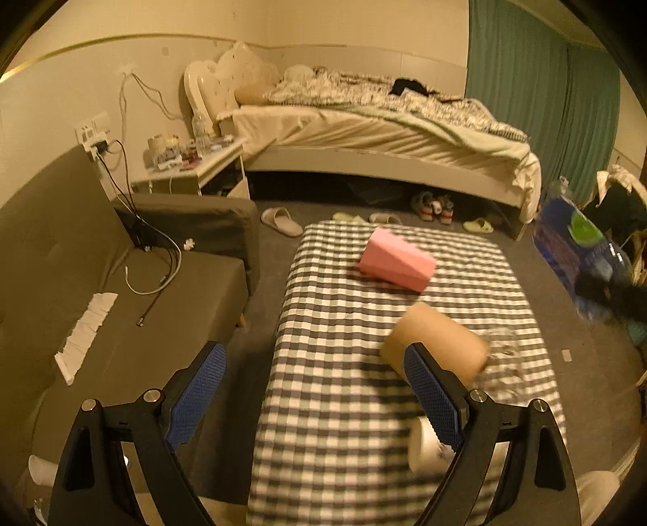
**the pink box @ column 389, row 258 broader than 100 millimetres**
No

